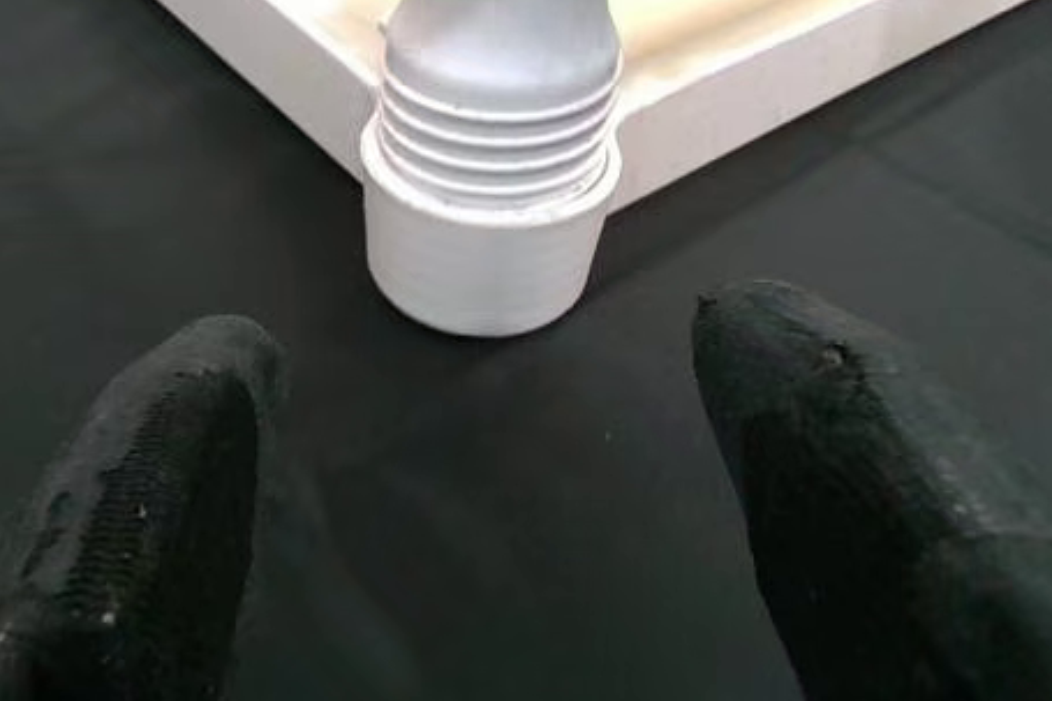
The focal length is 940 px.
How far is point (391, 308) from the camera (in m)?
0.208
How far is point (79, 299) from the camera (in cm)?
20.2
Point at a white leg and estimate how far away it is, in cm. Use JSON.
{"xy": [491, 135], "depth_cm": 16.8}
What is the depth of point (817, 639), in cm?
7.4
